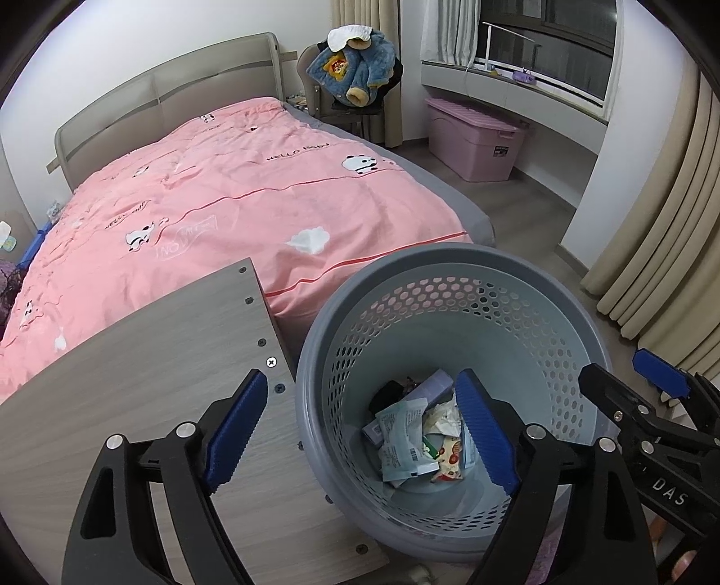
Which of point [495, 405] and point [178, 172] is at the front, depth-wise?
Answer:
Point [495, 405].
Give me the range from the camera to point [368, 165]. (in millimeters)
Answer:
~611 mm.
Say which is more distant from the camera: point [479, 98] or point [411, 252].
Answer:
Point [479, 98].
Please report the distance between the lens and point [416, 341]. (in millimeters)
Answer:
~342 mm.
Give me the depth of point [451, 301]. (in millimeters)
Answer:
~294 mm.
